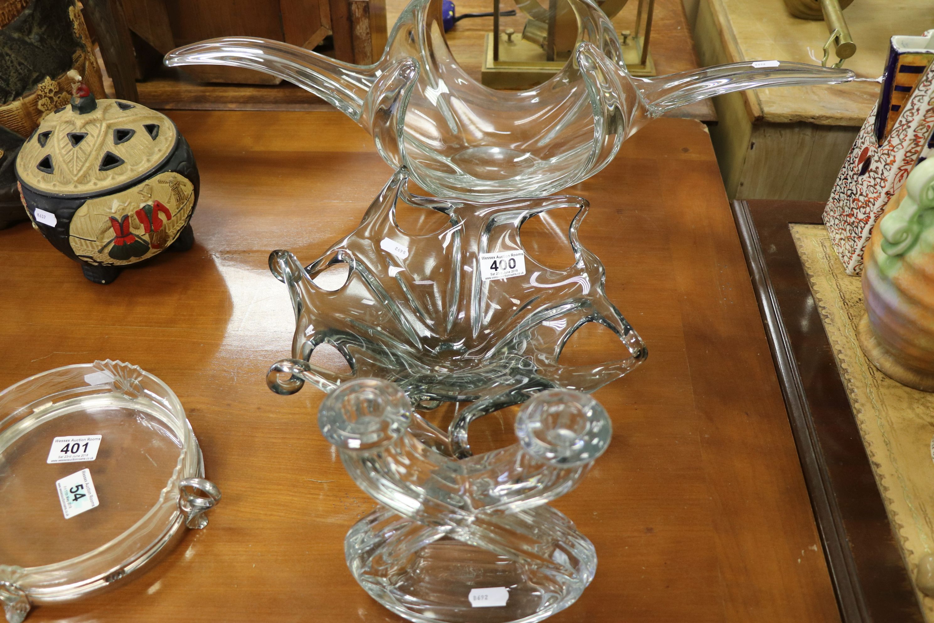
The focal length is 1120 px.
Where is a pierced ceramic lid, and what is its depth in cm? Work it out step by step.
Pixel: (94, 147)
Opposite edges: (16, 167), (175, 128)
Apparent size = √((175 - 16)² + (167 - 128)²) = 164 px
Physical size ≈ 14.9 cm
Distance = focal length · physical size / apparent size = 1120 · 14.9 / 164 = 101.8 cm
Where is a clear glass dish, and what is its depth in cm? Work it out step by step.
Pixel: (452, 306)
Opposite edges: (292, 304), (617, 309)
Apparent size = √((617 - 292)² + (309 - 304)²) = 325 px
Physical size ≈ 28.8 cm
Distance = focal length · physical size / apparent size = 1120 · 28.8 / 325 = 99.2 cm
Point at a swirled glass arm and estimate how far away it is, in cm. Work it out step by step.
Pixel: (732, 81)
Opposite edges: (639, 91), (852, 72)
Apparent size = √((852 - 639)² + (91 - 72)²) = 214 px
Physical size ≈ 19.0 cm
Distance = focal length · physical size / apparent size = 1120 · 19.0 / 214 = 99.4 cm
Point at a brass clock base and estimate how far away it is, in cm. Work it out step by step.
Pixel: (536, 66)
Opposite edges: (484, 64), (650, 59)
Apparent size = √((650 - 484)² + (64 - 59)²) = 166 px
Physical size ≈ 20.0 cm
Distance = focal length · physical size / apparent size = 1120 · 20.0 / 166 = 134.9 cm
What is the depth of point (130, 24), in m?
1.300
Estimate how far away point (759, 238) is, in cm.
114.8
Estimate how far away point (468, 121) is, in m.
1.165
